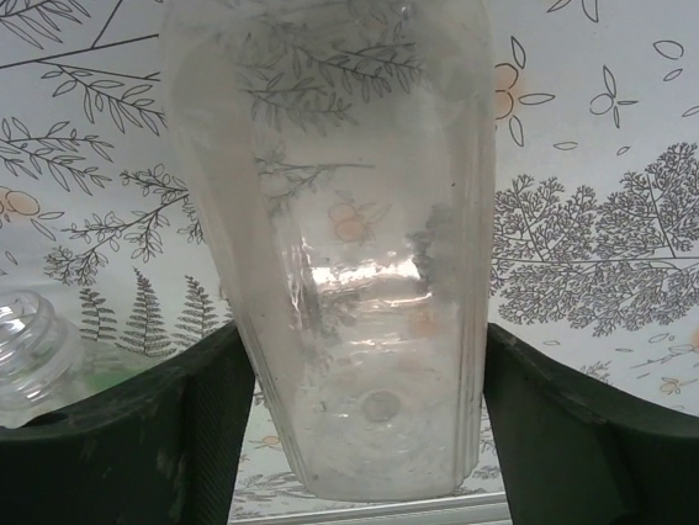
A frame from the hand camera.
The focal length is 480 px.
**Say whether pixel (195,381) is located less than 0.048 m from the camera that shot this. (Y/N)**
N

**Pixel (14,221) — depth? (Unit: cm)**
roughly 16.0 cm

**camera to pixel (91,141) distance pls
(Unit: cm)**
roughly 14.3 cm

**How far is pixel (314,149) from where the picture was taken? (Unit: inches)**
roughly 5.8 in

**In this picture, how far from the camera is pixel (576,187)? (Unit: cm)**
roughly 15.9 cm

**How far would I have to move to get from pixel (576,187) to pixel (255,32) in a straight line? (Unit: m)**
roughly 0.111 m

